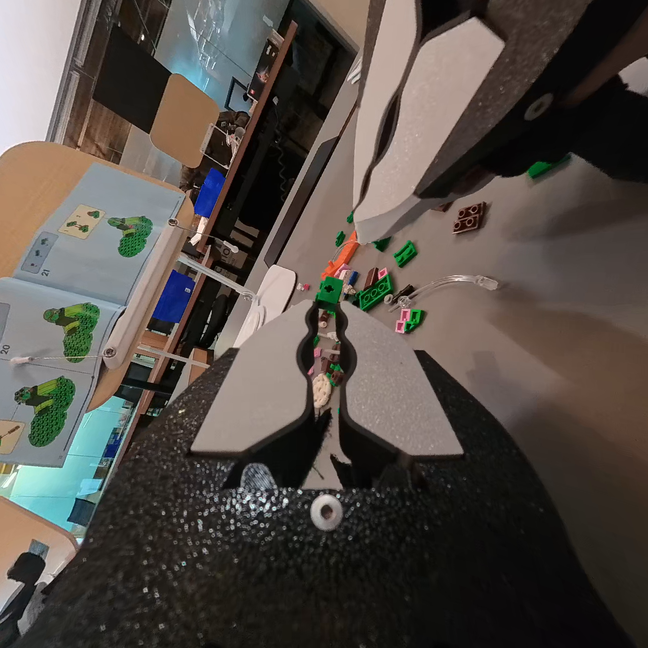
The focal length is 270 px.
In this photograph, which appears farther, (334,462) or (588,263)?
(334,462)

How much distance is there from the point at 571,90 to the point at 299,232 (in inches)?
16.10

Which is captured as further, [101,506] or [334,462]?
[334,462]

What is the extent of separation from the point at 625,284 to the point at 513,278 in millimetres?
38

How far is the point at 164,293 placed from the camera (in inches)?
65.61

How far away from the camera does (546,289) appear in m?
0.12

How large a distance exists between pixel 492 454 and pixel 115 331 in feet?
1.24

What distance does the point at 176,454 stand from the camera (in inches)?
2.46

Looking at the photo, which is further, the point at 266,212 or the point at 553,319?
the point at 266,212

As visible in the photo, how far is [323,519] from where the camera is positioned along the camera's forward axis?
52 mm

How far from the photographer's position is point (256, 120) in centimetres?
138.1

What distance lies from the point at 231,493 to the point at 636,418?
0.390 feet

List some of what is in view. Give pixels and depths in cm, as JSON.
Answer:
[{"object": "tan chair", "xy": [182, 121], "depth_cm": 133.2}, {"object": "small green brick", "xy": [328, 289], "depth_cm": 14.2}, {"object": "table", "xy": [525, 385], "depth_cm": 11.1}, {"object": "open instruction booklet", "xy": [70, 298], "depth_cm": 31.7}]

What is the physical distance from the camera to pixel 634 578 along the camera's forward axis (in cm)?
7.4

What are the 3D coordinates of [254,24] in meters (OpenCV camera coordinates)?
(-0.741, -3.203, 2.904)

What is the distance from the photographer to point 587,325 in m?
0.10

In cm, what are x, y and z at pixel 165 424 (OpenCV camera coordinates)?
(-4.0, 2.6, 6.9)

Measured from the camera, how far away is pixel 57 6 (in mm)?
2400
